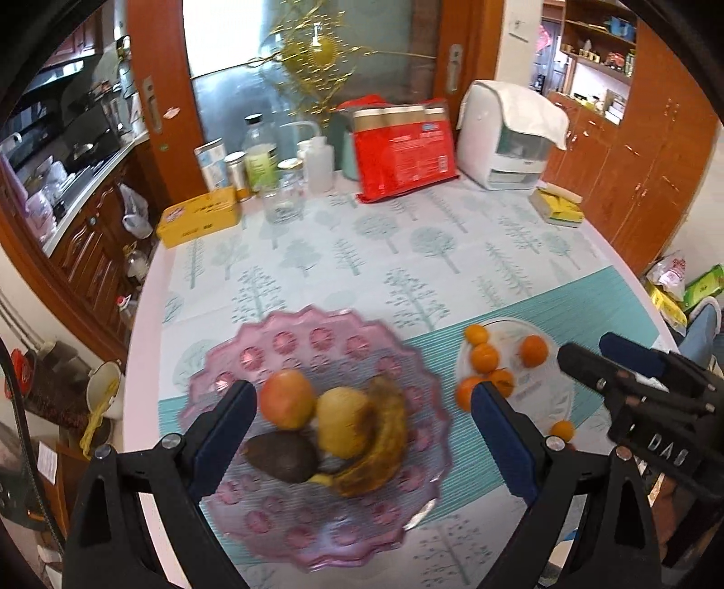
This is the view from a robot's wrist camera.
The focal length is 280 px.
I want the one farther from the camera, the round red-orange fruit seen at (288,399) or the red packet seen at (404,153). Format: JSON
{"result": "red packet"}
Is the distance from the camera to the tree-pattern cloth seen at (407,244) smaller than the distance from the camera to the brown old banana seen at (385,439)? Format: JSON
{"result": false}
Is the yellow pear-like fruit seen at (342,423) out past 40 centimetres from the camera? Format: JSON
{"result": false}
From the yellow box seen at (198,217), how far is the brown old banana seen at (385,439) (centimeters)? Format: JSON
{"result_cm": 52.5}
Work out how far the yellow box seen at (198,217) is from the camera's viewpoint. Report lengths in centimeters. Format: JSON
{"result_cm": 47.9}
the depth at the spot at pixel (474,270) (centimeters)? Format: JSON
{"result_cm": 45.9}
